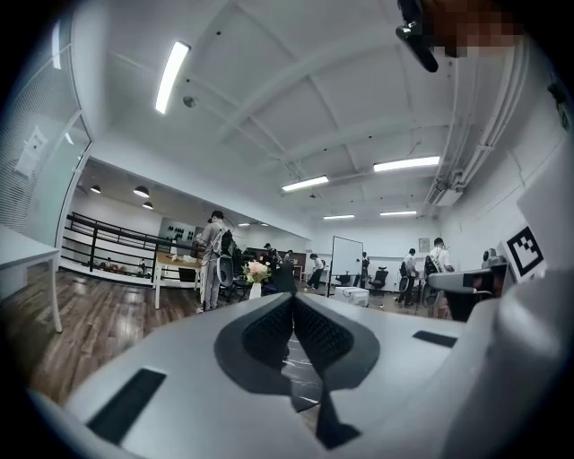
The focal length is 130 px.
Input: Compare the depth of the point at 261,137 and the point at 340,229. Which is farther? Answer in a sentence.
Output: That's the point at 340,229.
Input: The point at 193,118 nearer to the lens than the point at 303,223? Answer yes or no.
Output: Yes
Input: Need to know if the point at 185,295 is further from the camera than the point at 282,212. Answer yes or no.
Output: No
